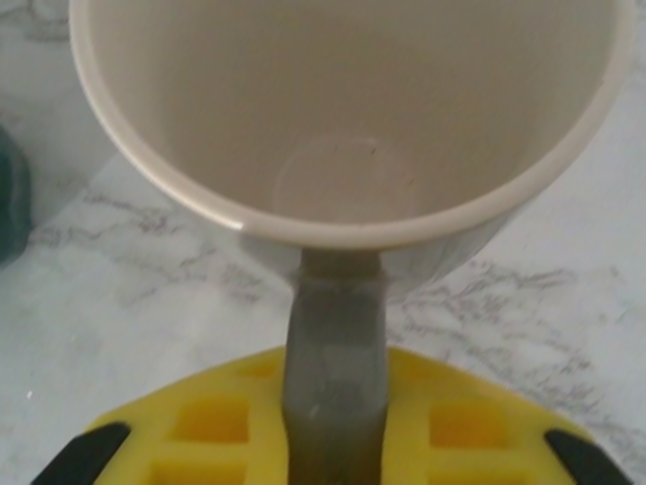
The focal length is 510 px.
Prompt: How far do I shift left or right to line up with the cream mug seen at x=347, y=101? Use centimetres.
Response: 0.2 right

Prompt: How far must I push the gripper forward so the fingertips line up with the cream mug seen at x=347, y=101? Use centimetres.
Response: 6.9

